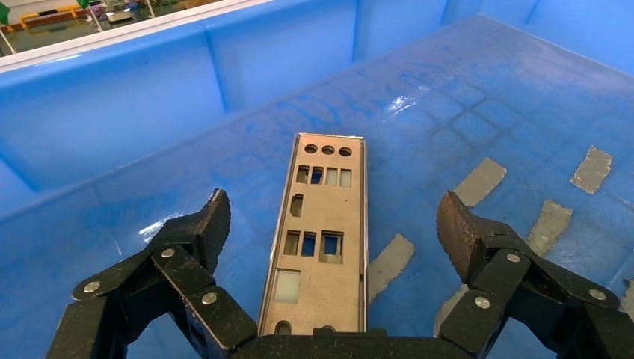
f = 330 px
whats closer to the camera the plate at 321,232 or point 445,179 the plate at 321,232
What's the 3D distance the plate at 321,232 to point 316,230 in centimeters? 0.3 cm
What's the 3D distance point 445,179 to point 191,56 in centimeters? 17.7 cm
